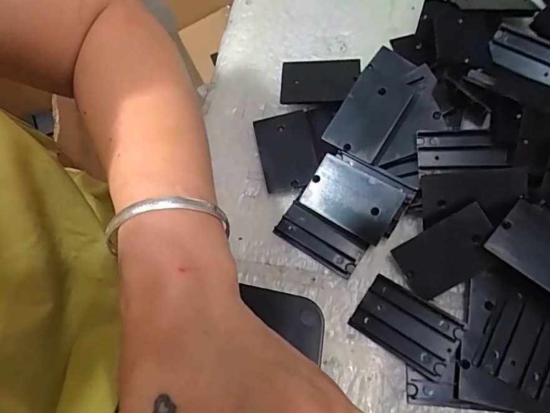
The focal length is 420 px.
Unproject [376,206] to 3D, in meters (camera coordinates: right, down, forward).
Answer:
(0.061, 0.000, 0.251)

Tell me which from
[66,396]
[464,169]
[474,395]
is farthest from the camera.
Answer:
[66,396]

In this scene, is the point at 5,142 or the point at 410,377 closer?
the point at 5,142

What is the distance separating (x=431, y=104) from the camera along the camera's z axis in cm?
26.5

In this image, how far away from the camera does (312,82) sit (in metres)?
0.294

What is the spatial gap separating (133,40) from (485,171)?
211mm

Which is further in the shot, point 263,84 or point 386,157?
point 263,84

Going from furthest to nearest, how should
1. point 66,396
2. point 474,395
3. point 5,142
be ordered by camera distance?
point 66,396
point 474,395
point 5,142

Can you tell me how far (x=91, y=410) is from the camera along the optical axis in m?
0.276

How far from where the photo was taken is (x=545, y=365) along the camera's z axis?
219mm

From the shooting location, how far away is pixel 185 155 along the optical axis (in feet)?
0.666

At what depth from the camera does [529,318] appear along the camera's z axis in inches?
8.91

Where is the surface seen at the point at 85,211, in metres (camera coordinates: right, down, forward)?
(-0.117, 0.003, 0.259)

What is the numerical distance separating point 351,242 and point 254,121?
10.7 cm

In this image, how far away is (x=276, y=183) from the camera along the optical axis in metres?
0.275

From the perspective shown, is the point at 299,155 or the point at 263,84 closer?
the point at 299,155

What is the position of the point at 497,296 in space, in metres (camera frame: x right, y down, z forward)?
(0.126, 0.051, 0.236)

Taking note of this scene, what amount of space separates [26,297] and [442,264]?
0.220 meters

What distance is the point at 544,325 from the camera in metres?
0.225

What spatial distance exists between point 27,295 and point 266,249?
0.131 m

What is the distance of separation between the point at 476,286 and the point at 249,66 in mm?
214

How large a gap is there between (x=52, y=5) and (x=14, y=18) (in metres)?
0.020

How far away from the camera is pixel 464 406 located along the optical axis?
224 mm
